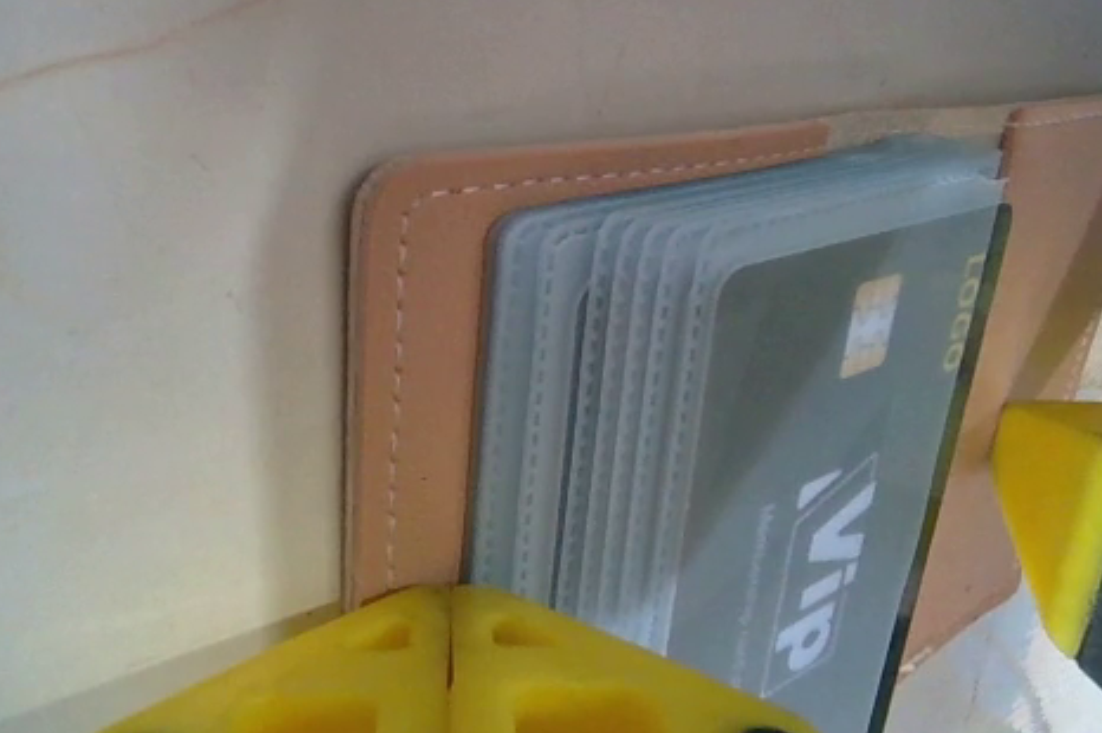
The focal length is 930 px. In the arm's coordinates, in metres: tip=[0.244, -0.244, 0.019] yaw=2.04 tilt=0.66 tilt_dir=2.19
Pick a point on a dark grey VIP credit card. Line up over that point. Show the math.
Dark grey VIP credit card: at (838, 504)
Spot straight below the gripper: (440, 625)
Error right in the image ≈ 0.043 m
Error up in the image ≈ 0.005 m
Image right, in the arm's axes = (cos(yaw), sin(yaw)) = (cos(2.04), sin(2.04)) = (-0.452, 0.892)
Image up, in the arm's axes = (-sin(yaw), cos(yaw)) = (-0.892, -0.452)
Move = error right · image right + error up · image up = 0.043 · (-0.452, 0.892) + 0.005 · (-0.892, -0.452) = (-0.024, 0.036) m
New position = tip + move = (0.244, -0.244) + (-0.024, 0.036) = (0.220, -0.208) m
Length of the move = √((-0.024)² + 0.036²) = 0.043 m
Lined up to begin with (within 0.02 m)? 0.043 ≥ 0.02, so no
